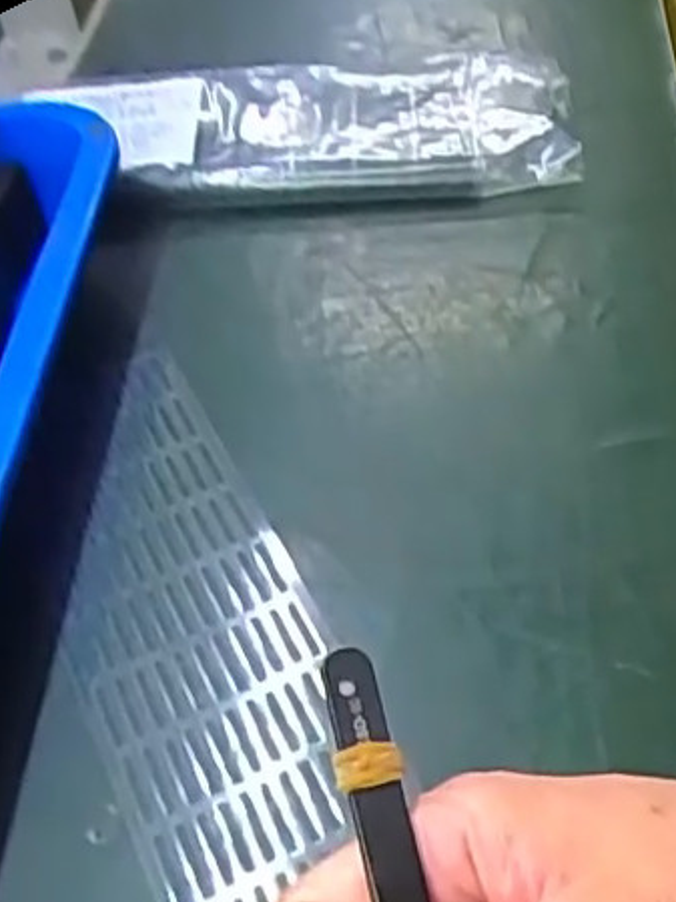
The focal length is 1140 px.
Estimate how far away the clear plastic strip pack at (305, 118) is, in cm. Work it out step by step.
Edge pixels: (29, 97), (543, 65)
True size ≈ 23.3 cm
Apparent size = √((543 − 29)² + (97 − 65)²) = 515 px
Depth = focal length × true size ÷ apparent size = 1140 × 23.3 ÷ 515 = 51.6 cm
